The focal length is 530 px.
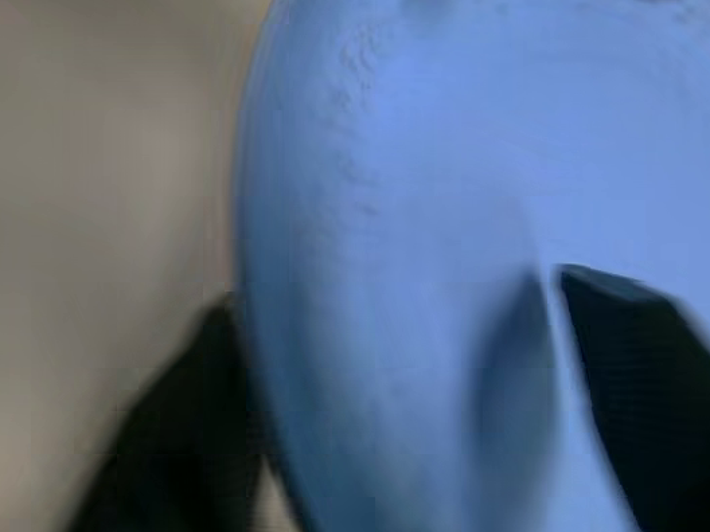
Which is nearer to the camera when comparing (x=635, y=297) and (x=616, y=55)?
(x=635, y=297)

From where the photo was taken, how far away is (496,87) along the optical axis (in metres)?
0.11

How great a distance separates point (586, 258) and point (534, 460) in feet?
0.14

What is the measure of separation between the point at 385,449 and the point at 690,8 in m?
0.14

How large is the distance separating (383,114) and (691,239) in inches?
3.37

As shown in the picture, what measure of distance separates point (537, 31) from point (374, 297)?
0.243ft

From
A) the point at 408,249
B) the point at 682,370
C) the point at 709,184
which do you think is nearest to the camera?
the point at 682,370

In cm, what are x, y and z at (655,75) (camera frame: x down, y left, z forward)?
(-4.9, -7.7, 13.3)

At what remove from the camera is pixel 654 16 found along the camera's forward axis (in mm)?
133

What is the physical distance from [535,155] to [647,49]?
5.2cm

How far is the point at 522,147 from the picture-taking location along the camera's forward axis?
11.1cm

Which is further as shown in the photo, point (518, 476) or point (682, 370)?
point (518, 476)

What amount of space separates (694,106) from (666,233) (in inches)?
1.56

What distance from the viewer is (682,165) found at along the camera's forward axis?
0.434ft

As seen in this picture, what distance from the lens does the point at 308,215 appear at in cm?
8.7

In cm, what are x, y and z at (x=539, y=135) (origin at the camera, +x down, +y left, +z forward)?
(-2.9, -4.0, 11.4)

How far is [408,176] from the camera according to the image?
0.10 m

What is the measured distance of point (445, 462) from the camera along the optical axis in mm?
90

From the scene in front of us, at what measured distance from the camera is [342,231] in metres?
0.09

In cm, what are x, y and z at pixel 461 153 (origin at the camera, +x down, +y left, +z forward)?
(-2.2, -2.1, 10.5)

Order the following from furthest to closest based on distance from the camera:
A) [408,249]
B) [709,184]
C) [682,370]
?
1. [709,184]
2. [408,249]
3. [682,370]

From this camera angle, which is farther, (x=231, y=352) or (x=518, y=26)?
(x=518, y=26)

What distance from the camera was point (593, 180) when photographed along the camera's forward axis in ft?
0.39
